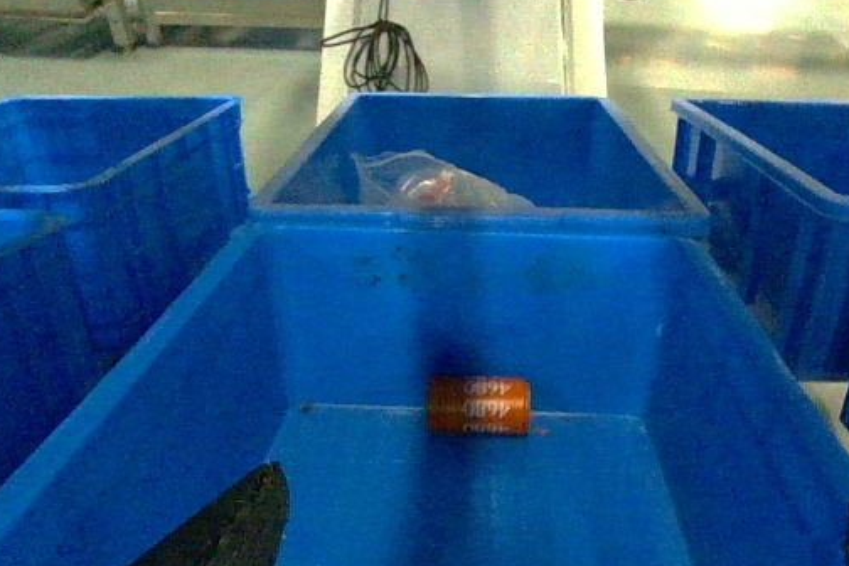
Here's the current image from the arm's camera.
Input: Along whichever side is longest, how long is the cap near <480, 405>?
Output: Probably 79 mm.
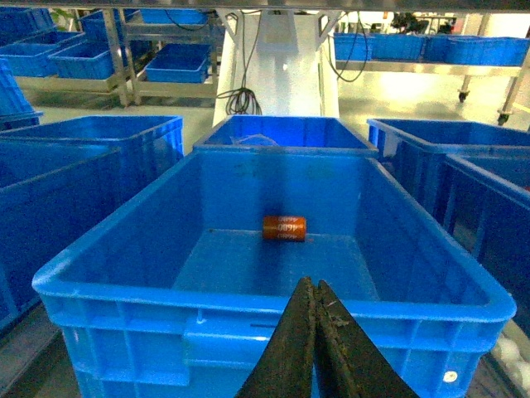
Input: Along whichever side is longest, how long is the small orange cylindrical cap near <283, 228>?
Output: Probably 78 mm.
